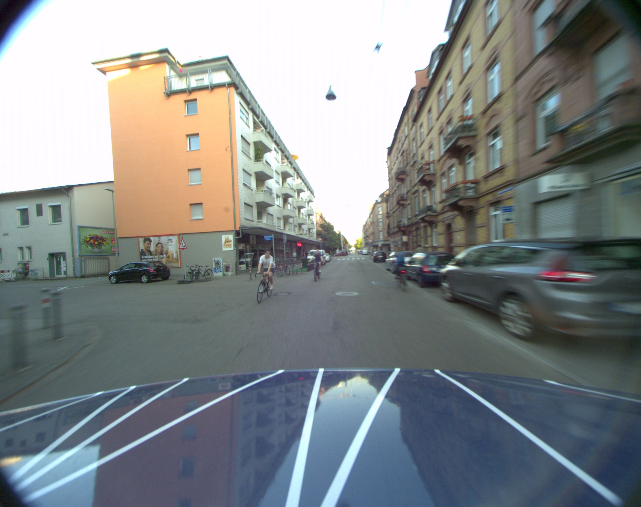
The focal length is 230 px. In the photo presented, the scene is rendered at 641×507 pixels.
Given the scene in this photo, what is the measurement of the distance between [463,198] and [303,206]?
26.9 meters

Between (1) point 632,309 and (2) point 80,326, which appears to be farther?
(2) point 80,326

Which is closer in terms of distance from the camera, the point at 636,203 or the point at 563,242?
the point at 636,203

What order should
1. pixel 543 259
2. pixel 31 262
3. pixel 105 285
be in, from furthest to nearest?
pixel 31 262
pixel 105 285
pixel 543 259

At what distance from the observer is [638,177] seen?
18.5 feet

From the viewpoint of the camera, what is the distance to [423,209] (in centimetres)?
2340

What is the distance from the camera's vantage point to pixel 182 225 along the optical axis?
18040 mm

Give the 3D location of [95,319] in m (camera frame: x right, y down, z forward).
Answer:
(-6.67, 1.88, 6.63)

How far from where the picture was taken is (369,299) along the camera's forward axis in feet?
25.1

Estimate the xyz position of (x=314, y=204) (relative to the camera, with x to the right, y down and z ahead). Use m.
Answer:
(-1.72, -11.74, 51.82)

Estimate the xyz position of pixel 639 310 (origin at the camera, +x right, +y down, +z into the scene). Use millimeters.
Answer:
(3820, 655, 2705)

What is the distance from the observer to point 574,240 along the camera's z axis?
741 cm

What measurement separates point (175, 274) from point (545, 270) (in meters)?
21.5

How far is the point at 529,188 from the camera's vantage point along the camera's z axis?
9158 mm

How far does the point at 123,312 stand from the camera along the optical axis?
24.0ft

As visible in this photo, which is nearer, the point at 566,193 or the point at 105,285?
the point at 566,193

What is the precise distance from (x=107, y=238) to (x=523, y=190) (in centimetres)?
3380

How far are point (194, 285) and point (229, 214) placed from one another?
618 cm

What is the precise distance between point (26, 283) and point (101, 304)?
768 inches

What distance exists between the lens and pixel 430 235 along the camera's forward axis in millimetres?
21392

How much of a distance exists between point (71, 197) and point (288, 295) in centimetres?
2615

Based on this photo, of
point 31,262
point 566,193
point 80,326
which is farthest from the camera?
point 31,262

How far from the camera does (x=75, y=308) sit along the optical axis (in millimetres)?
8277
